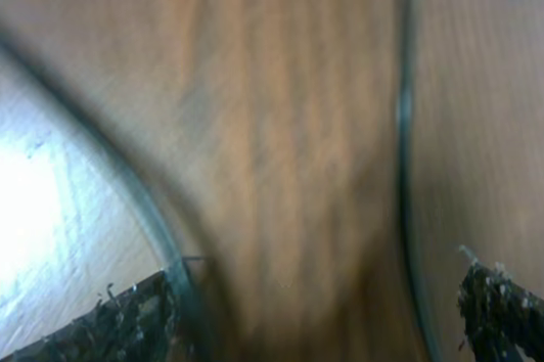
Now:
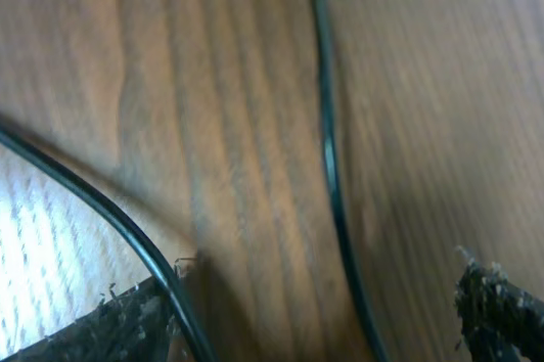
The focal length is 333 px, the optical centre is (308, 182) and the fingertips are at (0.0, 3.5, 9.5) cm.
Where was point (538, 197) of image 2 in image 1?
out of view
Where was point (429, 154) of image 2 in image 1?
[478, 128]
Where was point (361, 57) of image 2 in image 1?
[429, 18]
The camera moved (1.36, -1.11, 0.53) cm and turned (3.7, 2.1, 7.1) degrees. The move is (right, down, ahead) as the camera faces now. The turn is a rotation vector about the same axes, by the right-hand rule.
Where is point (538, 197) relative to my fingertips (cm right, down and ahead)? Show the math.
Match in image 1: out of view, so can't triangulate
Depth by eye ~ 15.9 cm
Right of the camera = (x - centre x) * depth / focal length = (538 - 308) * 15.9 / 333 = 11.0 cm
Down from the camera = (y - centre y) * depth / focal length = (197 - 182) * 15.9 / 333 = 0.7 cm
From the fingertips = (right, down, depth) - fingertips = (11.0, 0.7, 15.9) - (0.0, 3.5, 9.5) = (11.0, -2.8, 6.4) cm
Is that point where the fingertips would close? no
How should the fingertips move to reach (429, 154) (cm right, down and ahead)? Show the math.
Match in image 1: (478, 128)
Lens distortion: small
Without the rotation = (478, 128) rotated by (-3.7, -2.1, -7.1) degrees = (455, 131)
Shift in x = 455 - 429 = 26 px
Pixels from centre = 455 - 308 = 147 px
Depth = (focal length * move right - pixels from centre * move ahead) / shift = (333 * 1.36 - 147 * 0.53) / 26 = (452.88 - 77.91) / 26 = 374.97 / 26 = 14.4 cm
Right of the camera = (x - centre x) * depth / focal length = (429 - 308) * 14.4 / 333 = 5.2 cm
Down from the camera = (y - centre y) * depth / focal length = (154 - 182) * 14.4 / 333 = -1.2 cm
From the fingertips = (right, down, depth) - fingertips = (5.2, -1.2, 14.4) - (0.0, 3.5, 9.5) = (5.2, -4.7, 4.9) cm
Is that point where the fingertips would close? no
